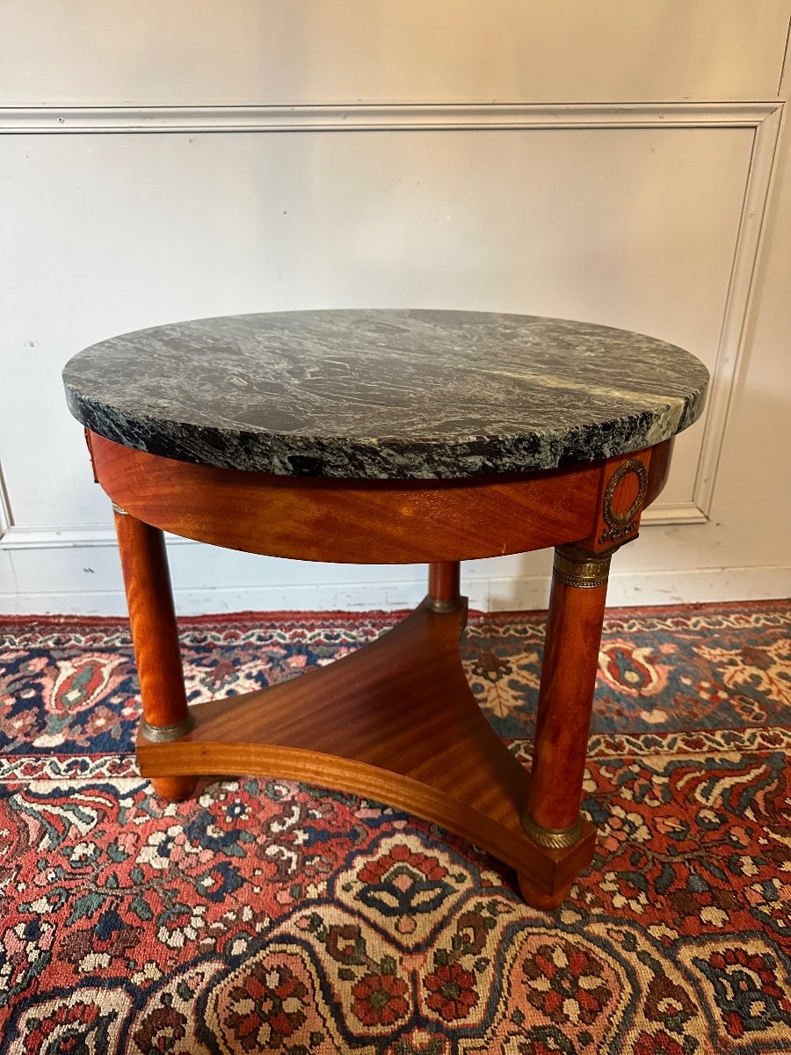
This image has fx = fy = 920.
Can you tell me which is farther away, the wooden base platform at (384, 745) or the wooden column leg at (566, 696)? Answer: wooden base platform
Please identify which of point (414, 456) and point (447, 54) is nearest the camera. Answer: point (414, 456)
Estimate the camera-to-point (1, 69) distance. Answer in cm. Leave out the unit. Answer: 122.7
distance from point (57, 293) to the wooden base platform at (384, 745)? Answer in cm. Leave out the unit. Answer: 81.2
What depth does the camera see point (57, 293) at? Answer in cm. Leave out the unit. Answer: 134.0
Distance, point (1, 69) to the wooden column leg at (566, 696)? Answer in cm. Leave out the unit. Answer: 109.2
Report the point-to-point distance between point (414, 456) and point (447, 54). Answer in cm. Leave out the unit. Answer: 80.4
